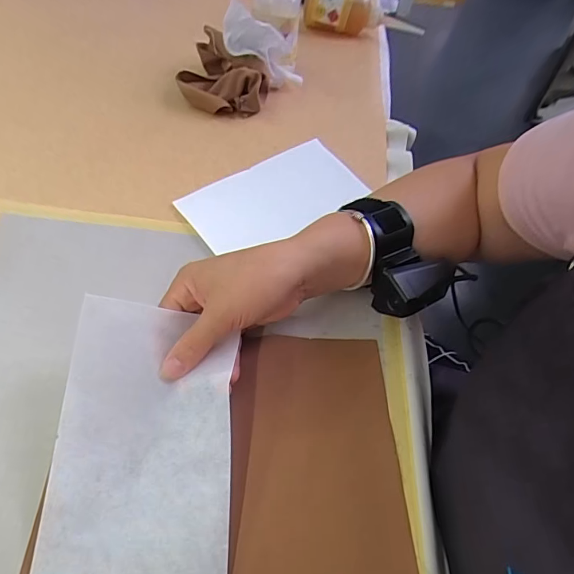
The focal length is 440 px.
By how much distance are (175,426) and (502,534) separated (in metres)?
0.20

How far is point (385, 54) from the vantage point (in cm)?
71.1

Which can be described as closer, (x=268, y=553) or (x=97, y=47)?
(x=268, y=553)

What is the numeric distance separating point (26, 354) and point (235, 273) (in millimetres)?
172

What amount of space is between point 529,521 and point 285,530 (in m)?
0.13

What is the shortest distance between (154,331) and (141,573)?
14.4cm

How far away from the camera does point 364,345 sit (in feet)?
1.16

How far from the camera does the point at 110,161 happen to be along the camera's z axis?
46.0 cm

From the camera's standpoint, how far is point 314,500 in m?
0.28

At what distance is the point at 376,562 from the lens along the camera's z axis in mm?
259

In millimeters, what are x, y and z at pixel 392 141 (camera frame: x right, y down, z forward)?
(123, -170, 527)

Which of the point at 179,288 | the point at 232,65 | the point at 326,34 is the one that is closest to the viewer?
the point at 179,288

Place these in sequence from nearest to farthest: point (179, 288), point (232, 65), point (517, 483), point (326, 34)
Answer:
point (517, 483) → point (179, 288) → point (232, 65) → point (326, 34)

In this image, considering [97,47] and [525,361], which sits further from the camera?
[97,47]

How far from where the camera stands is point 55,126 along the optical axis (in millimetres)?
488

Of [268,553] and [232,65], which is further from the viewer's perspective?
[232,65]

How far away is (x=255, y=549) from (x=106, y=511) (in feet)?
0.30

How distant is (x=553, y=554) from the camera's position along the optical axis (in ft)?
0.67

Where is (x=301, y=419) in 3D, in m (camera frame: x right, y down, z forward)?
(0.010, 0.092, 0.305)

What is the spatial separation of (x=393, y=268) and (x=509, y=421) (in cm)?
12.8

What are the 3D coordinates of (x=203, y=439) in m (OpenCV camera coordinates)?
(-0.053, 0.097, 0.277)

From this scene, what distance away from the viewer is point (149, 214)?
417 millimetres

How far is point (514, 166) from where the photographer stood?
1.126 feet
